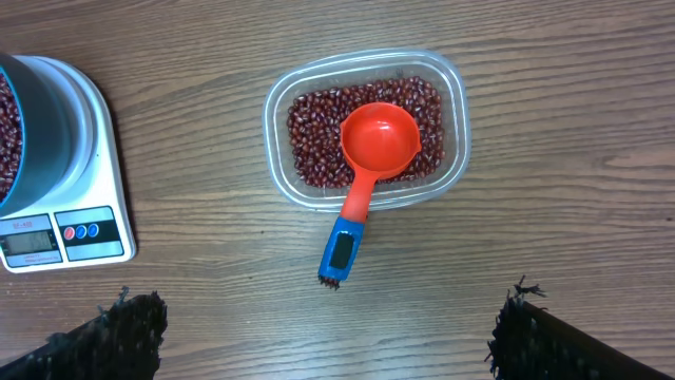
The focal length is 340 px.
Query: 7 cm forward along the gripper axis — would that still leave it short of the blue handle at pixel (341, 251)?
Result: Yes
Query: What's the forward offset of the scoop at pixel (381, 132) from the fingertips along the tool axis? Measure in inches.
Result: Roughly 8.2 in
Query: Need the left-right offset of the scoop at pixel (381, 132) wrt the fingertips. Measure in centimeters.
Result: 3.7 cm to the right
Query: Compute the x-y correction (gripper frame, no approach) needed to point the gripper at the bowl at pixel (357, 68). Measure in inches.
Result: 0.6 in to the right; 1.8 in up
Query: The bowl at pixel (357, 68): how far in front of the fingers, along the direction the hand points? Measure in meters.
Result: Roughly 0.213 m
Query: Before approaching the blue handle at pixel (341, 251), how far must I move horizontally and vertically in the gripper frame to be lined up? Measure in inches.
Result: 0.2 in to the right; 3.1 in down
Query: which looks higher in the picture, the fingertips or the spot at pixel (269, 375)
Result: The fingertips
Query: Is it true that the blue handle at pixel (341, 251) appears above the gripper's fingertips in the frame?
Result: Yes
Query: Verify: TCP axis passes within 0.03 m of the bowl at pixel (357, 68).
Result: No
